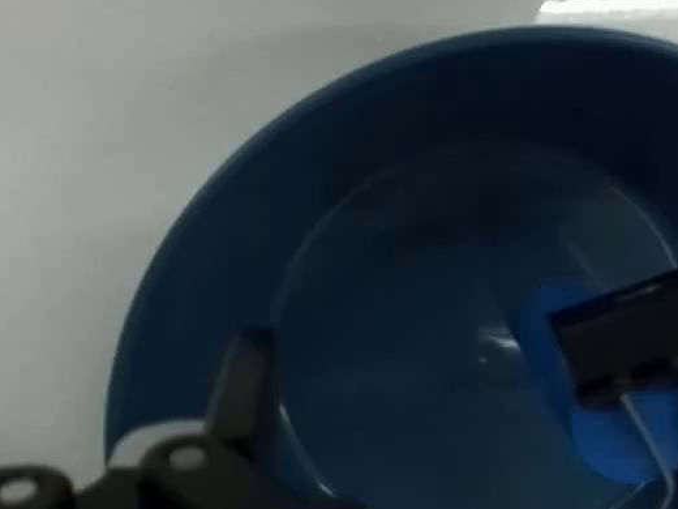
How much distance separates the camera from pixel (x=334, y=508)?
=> 3.9 in.
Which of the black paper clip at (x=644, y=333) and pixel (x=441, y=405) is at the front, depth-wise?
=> The black paper clip at (x=644, y=333).
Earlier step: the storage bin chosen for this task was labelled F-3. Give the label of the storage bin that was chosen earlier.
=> The chosen storage bin was labelled F-3.
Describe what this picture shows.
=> A dark blue round container on a pale surface holds a bright blue object with a black clip-like piece and a thin metal wire, with dark gripper parts at the lower left.
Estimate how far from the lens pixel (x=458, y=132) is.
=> 9.3 in.
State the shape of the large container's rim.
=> The rim is round.
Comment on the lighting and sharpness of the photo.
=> Dim and somewhat blurry.
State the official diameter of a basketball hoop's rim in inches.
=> A basketball hoop's rim is 18 inches in diameter.
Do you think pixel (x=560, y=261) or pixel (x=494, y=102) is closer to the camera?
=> Pixel (x=494, y=102).
